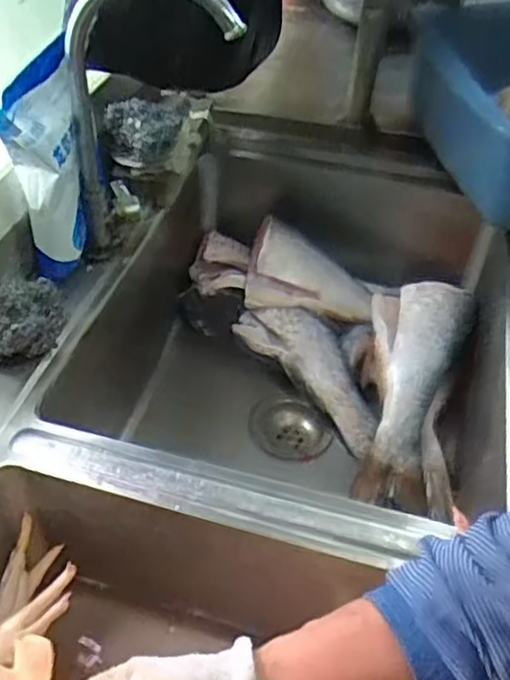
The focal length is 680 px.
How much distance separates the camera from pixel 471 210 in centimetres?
100.8

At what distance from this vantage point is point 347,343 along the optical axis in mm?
964

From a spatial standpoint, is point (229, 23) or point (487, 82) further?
point (487, 82)

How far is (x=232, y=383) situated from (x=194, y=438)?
11.3 cm

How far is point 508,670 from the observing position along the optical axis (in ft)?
1.089

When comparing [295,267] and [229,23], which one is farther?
[295,267]

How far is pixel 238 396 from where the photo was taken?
3.363 feet

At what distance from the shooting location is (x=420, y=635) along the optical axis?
1.120 feet

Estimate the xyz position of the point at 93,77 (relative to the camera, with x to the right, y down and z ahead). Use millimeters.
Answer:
(-193, -313, 799)

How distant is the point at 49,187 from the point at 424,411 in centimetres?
52.8

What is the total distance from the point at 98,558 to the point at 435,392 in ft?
1.551

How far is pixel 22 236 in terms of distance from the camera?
0.694m

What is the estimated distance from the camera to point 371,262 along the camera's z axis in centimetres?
114.9

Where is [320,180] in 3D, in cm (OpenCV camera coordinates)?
(9.6, -23.4, 99.9)

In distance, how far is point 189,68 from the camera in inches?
37.36

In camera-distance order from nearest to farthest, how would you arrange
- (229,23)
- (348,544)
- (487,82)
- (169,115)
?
(348,544)
(229,23)
(169,115)
(487,82)

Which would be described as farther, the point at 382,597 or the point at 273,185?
the point at 273,185

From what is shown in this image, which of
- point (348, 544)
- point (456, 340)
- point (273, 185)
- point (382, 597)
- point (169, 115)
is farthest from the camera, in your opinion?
point (273, 185)

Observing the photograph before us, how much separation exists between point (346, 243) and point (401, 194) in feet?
0.488

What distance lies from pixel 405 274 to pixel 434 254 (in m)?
0.066

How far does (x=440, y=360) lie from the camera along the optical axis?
2.985 ft

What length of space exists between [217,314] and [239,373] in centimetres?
9.9

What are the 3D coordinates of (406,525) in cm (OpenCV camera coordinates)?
(11.7, 14.4, 53.7)
